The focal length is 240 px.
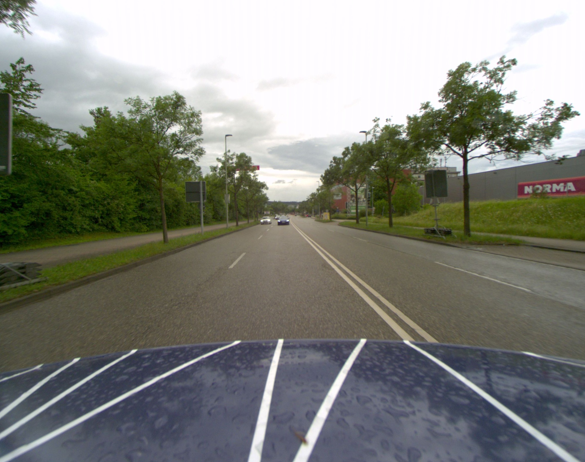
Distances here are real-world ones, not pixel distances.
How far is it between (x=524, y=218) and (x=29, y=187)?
101 feet

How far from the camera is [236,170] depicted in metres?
28.3

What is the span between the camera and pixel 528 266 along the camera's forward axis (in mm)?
8537

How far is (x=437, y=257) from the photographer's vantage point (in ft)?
32.6

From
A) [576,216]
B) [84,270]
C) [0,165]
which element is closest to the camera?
[0,165]

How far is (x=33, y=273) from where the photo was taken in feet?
17.2

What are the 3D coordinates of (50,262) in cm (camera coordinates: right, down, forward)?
(-879, 113, 854)

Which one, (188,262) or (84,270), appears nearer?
(84,270)

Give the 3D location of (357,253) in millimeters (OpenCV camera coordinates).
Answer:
(2762, 948, 10667)

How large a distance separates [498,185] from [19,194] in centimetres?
8388

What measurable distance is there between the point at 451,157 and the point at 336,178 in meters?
15.9

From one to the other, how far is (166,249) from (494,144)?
15.9 meters

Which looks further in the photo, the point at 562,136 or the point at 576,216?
the point at 576,216

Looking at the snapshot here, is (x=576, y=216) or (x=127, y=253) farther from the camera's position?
(x=576, y=216)

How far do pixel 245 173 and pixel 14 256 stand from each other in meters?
22.1

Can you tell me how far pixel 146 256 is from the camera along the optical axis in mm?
9358

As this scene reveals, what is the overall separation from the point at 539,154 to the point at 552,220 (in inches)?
286

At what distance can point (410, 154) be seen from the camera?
1354 cm

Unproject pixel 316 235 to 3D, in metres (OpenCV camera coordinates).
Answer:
(1.85, 0.32, 19.47)

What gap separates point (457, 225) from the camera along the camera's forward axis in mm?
20404

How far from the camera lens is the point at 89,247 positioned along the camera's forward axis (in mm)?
12392

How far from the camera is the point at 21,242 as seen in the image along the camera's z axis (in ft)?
39.6

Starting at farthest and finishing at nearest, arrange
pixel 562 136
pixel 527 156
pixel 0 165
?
pixel 527 156
pixel 562 136
pixel 0 165
